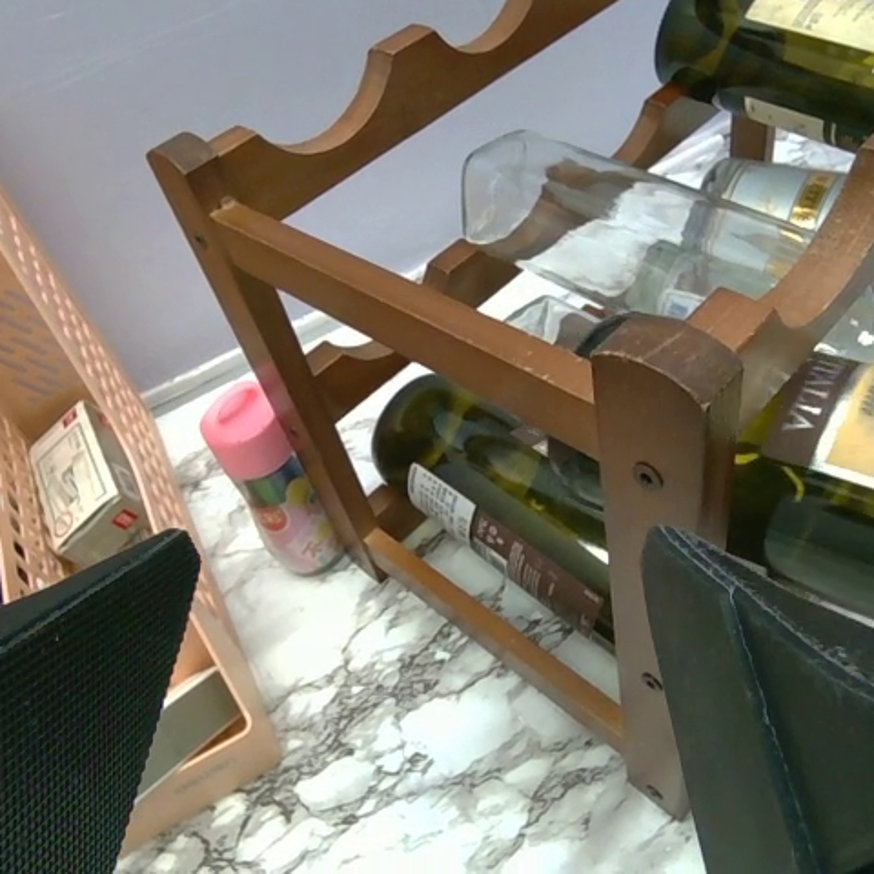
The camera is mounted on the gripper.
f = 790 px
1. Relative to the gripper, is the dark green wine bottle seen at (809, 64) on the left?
Nope
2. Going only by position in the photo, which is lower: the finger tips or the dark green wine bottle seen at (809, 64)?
In the photo, the finger tips appear lower than the dark green wine bottle seen at (809, 64).
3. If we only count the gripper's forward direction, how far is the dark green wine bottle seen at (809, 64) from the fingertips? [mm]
That'd be 354 mm.
